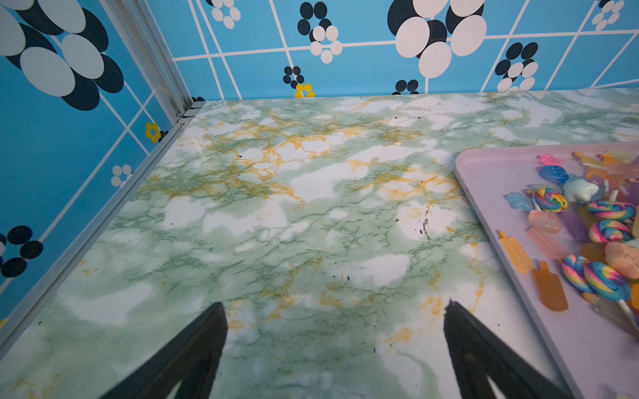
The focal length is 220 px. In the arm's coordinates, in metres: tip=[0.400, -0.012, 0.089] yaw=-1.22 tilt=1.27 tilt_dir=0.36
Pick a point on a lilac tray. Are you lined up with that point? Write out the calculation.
Lilac tray: pixel (593, 349)
Spot straight below the gripper: (334, 359)
Offset right in the image ≈ 0.171 m
Offset up in the image ≈ 0.002 m
Image right, in the arm's axes = (cos(yaw), sin(yaw)) = (cos(-1.22), sin(-1.22)) = (0.344, -0.939)
Image up, in the arm's axes = (-sin(yaw), cos(yaw)) = (0.939, 0.344)
Move = offset right * image right + offset up * image up = 0.171 * (0.344, -0.939) + 0.002 * (0.939, 0.344) = (0.061, -0.160) m
Goal = tip + move = (0.400, -0.012) + (0.061, -0.160) = (0.461, -0.172) m
Distance to move = sqrt(0.061^2 + (-0.160)^2) = 0.171 m
Lined up (within 0.02 m)? 0.171 >= 0.02, so no
